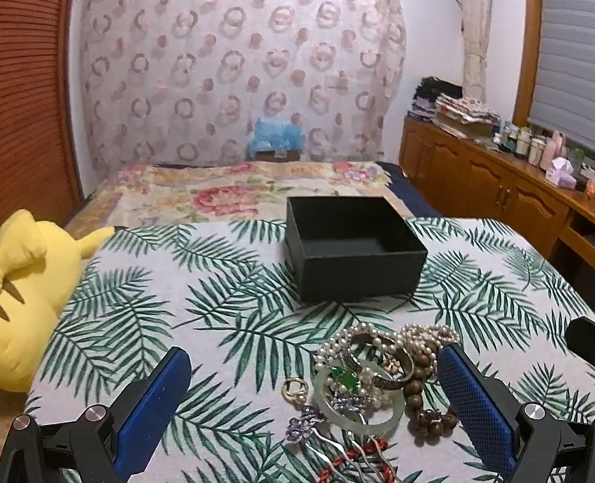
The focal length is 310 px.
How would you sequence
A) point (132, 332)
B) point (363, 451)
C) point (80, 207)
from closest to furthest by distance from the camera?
point (363, 451)
point (132, 332)
point (80, 207)

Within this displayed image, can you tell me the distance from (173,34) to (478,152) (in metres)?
2.036

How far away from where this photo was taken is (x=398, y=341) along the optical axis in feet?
0.789

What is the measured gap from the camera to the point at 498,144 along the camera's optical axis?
148.3 cm

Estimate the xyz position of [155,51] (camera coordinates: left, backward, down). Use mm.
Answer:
(965, -1600, -1287)

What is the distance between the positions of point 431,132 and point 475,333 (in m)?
1.955

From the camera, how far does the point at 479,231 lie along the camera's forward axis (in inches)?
17.78

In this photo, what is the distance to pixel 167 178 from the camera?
132.0cm

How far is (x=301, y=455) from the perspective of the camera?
0.559 ft

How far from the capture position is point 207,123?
1.955m

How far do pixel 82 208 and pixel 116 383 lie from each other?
43.42 inches

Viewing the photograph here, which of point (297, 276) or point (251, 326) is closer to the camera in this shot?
point (251, 326)

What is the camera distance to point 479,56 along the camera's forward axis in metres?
1.574

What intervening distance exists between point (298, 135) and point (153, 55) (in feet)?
3.932

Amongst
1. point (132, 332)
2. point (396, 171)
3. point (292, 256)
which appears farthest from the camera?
point (396, 171)

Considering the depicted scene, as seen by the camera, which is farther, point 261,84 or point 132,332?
point 261,84

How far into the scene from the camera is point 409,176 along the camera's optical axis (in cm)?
221.3

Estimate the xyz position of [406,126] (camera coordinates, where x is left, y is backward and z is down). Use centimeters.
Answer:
(-83.6, -216.8, -91.3)

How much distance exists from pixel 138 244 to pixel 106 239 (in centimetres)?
5.9

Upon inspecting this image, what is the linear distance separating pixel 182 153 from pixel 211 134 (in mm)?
252

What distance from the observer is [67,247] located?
1.777 ft

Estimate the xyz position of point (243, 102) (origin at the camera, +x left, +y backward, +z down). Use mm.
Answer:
(381, -1940, -962)

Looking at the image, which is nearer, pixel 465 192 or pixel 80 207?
pixel 80 207
